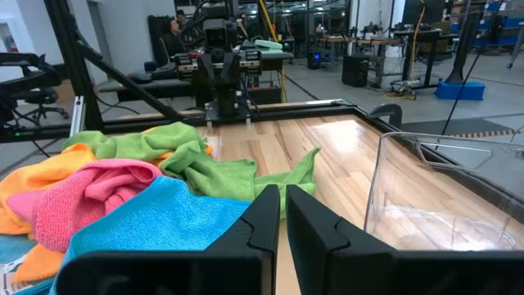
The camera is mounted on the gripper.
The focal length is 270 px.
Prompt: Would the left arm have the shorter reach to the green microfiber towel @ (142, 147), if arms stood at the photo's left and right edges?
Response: Yes.

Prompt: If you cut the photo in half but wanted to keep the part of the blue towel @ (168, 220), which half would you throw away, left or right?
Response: Right.

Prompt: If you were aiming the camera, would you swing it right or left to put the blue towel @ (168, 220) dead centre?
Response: Left.

